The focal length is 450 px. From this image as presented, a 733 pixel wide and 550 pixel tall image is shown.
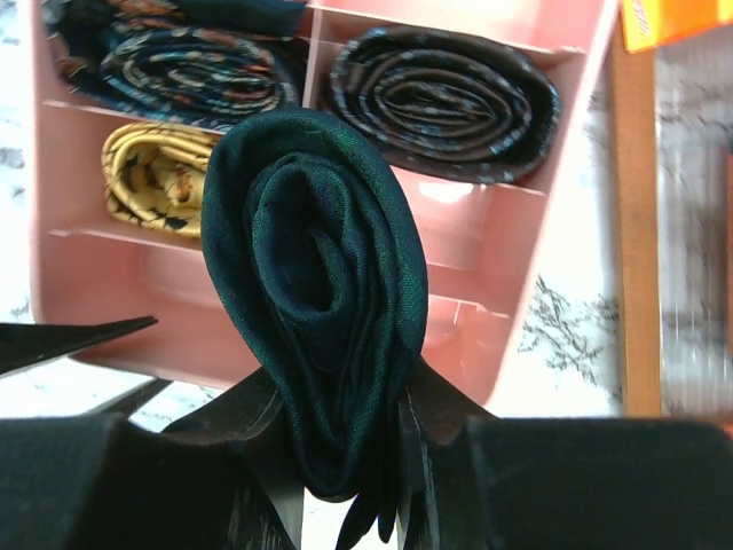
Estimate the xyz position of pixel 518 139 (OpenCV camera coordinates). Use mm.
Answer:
(68, -63, 204)

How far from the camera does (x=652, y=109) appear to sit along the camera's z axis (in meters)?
0.238

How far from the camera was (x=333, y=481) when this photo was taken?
0.308 feet

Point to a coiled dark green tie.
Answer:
(314, 298)

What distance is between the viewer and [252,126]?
103 mm

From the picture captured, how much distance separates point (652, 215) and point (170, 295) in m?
0.302

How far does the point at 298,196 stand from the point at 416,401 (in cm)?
5.3

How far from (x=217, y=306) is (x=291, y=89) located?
0.521 ft

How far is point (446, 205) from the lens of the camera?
0.912ft

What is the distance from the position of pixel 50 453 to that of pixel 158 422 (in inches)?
13.53

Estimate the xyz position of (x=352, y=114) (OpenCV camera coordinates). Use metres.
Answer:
(-0.008, -0.074, 0.205)

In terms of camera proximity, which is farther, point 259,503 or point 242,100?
point 242,100

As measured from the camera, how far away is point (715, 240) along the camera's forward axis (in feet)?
0.877

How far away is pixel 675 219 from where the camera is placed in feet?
0.883

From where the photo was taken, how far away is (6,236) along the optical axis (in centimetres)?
29.9

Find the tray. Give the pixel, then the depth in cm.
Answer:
(467, 238), 28.3 cm

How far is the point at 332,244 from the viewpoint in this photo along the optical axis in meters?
0.103

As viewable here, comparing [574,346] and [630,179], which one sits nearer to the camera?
[630,179]

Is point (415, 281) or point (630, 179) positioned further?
point (630, 179)
